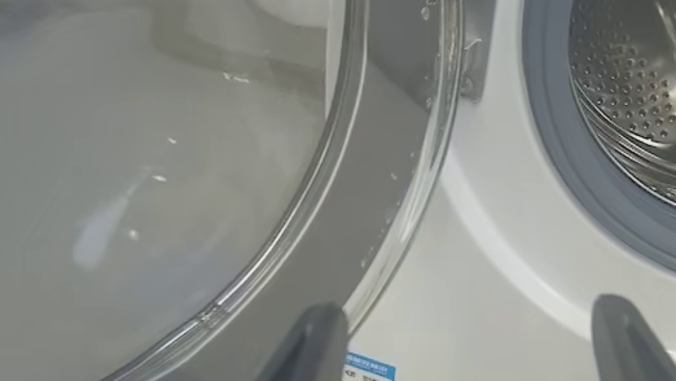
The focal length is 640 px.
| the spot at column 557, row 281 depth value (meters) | 0.46 |
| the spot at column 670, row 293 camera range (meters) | 0.42 |
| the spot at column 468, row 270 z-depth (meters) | 0.47 |
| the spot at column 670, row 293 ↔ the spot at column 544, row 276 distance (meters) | 0.09 |
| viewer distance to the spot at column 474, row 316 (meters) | 0.49 |
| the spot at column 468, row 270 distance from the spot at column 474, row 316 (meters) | 0.04 |
